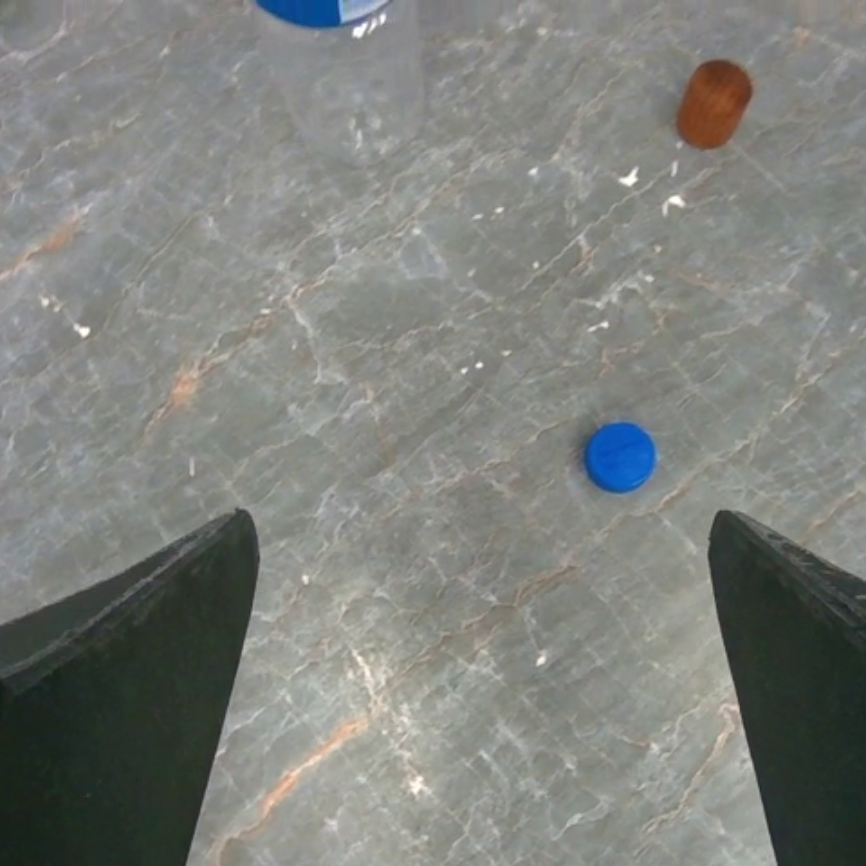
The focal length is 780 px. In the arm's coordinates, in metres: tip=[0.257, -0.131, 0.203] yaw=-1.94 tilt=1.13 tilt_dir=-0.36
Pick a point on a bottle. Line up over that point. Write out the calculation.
Bottle: pixel (338, 46)
Where the gripper would land: (493, 587)
Gap right in the image ~ -0.055 m
Gap up in the image ~ 0.194 m
Image right, in the arm's axes = (cos(yaw), sin(yaw)) = (cos(-1.94), sin(-1.94)) = (-0.361, -0.933)
Image up, in the arm's axes = (-sin(yaw), cos(yaw)) = (0.933, -0.361)
Move = gap right * image right + gap up * image up = -0.055 * (-0.361, -0.933) + 0.194 * (0.933, -0.361) = (0.201, -0.019) m
New position = tip + move = (0.257, -0.131) + (0.201, -0.019) = (0.458, -0.150) m
Length of the move = sqrt(0.201**2 + (-0.019)**2) = 0.202 m
Lined up before moving (within 0.02 m)? 0.202 >= 0.02, so no
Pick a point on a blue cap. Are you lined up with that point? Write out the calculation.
Blue cap: pixel (621, 450)
Where the gripper would land: (493, 587)
Gap right in the image ~ 0.056 m
Gap up in the image ~ 0.057 m
Image right, in the arm's axes = (cos(yaw), sin(yaw)) = (cos(-1.94), sin(-1.94)) = (-0.361, -0.933)
Image up, in the arm's axes = (-sin(yaw), cos(yaw)) = (0.933, -0.361)
Move = gap right * image right + gap up * image up = 0.056 * (-0.361, -0.933) + 0.057 * (0.933, -0.361) = (0.033, -0.073) m
New position = tip + move = (0.257, -0.131) + (0.033, -0.073) = (0.290, -0.204) m
Length of the move = sqrt(0.033**2 + (-0.073)**2) = 0.080 m
Lined up (within 0.02 m)? 0.080 >= 0.02, so no
